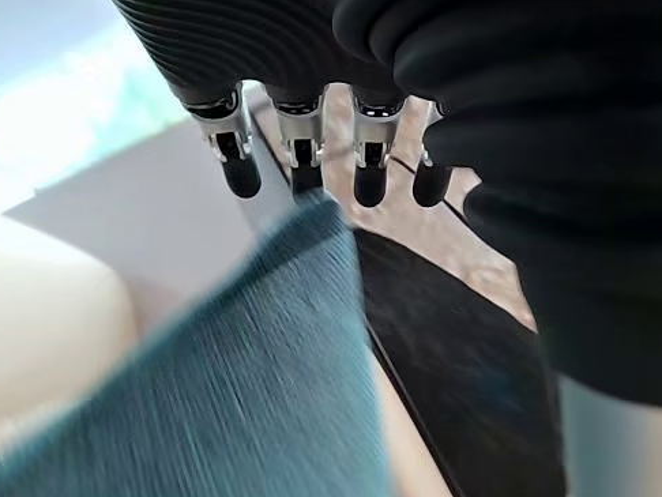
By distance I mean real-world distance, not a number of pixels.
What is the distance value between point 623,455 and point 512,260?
0.115ft

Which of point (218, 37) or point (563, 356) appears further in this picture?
point (218, 37)

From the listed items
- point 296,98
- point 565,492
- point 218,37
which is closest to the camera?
point 218,37

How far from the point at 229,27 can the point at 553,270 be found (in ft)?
0.26

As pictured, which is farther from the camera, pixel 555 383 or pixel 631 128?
pixel 555 383

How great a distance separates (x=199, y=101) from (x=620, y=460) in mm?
127

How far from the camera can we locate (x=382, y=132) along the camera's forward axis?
0.16 metres

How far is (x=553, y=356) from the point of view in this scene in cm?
6.8

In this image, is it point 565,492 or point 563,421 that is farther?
point 565,492

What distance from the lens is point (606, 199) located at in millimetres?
52

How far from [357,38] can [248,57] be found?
0.04 metres

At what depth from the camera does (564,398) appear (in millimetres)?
69

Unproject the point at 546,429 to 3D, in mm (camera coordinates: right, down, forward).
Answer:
(140, 118, 262)

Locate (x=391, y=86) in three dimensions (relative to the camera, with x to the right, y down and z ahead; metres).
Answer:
(0.016, -0.042, 0.114)

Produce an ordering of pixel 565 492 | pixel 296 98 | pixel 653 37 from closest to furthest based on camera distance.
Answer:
pixel 653 37
pixel 296 98
pixel 565 492

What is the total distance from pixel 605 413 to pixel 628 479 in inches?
0.49

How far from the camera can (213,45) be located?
9.7 cm

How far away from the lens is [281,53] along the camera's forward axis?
0.322ft

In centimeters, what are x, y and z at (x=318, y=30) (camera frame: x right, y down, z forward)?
(-0.2, -4.4, 9.0)

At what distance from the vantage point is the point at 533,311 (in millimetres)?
68

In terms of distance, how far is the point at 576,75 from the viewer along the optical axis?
0.05 m

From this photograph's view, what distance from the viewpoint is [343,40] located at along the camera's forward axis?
7.3cm

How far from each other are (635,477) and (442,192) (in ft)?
0.43
